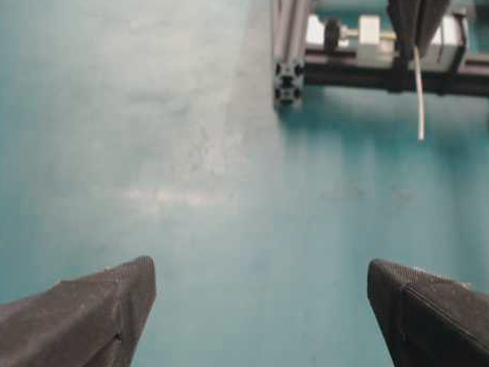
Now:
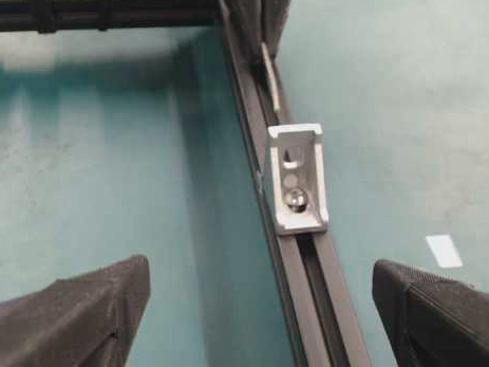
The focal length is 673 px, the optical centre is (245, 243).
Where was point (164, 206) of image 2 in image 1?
[488, 260]
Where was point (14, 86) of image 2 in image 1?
[361, 131]
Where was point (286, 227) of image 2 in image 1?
out of view
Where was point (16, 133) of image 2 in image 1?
[367, 177]
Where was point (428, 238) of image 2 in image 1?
out of view
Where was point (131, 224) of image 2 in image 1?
[462, 271]
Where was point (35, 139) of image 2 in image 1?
[382, 183]
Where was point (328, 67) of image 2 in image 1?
out of view
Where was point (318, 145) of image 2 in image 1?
out of view
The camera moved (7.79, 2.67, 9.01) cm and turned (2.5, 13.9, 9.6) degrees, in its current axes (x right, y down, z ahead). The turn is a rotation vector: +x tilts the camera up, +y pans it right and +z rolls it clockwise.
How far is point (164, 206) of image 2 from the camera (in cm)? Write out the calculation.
In image 1: (488, 260)
Lens distortion: small
With the camera's turn undone = (488, 260) rotated by (-2.5, -13.9, -9.6) degrees = (318, 262)
Disparity in x = 318 - 164 = 154 px
Pixels from centre = 318 - 245 = 73 px
Depth = (focal length · move right - pixels from centre · move ahead) / disparity = (673 · 7.79 - 73 · 9.01) / 154 = (5242.67 - 657.73) / 154 = 4584.94 / 154 = 29.8 cm
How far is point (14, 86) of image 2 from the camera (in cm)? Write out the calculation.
In image 1: (361, 131)
Lens distortion: small
With the camera's turn undone = (361, 131) rotated by (-2.5, -13.9, -9.6) degrees = (180, 158)
Disparity in x = 180 - 14 = 166 px
Pixels from centre = 180 - 245 = -65 px
Depth = (focal length · move right - pixels from centre · move ahead) / disparity = (673 · 7.79 - (-65) · 9.01) / 166 = (5242.67 - (-585.65)) / 166 = 5828.32 / 166 = 35.1 cm
